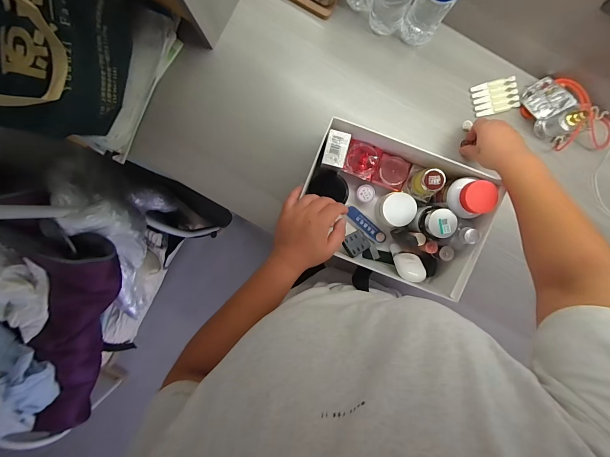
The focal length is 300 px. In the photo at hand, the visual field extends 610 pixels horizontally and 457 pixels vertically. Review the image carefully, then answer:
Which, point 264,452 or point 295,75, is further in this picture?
point 295,75

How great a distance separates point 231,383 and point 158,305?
4.530ft

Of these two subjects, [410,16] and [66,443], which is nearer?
[410,16]

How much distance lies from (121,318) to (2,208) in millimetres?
500

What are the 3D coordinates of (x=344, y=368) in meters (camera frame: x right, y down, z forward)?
(0.035, 0.124, 0.263)

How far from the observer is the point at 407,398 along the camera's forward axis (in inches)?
8.91

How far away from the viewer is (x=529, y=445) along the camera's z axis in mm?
202

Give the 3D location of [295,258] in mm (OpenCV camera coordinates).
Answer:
(-14, 44, 437)

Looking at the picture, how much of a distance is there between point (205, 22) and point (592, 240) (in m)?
0.626

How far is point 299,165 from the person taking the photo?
1.927 ft

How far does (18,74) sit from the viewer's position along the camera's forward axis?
1.366 ft

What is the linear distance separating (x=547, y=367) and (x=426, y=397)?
0.486 ft

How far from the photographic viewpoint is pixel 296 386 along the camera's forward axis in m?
0.252

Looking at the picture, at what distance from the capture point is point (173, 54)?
1.855ft

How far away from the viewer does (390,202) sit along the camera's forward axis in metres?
0.515

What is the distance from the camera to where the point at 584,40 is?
49.5 cm

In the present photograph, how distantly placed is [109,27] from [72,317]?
72.0 cm

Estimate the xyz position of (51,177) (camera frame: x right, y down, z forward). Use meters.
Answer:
(-0.635, -0.128, 0.746)

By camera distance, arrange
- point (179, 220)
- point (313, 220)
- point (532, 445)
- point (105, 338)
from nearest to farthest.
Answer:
point (532, 445), point (313, 220), point (105, 338), point (179, 220)

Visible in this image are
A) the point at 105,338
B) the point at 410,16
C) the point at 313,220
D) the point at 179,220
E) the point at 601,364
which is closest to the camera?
the point at 601,364

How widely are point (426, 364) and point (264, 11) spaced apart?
0.629 m

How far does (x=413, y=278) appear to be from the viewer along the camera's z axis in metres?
0.494

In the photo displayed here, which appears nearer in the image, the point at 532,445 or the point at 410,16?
the point at 532,445
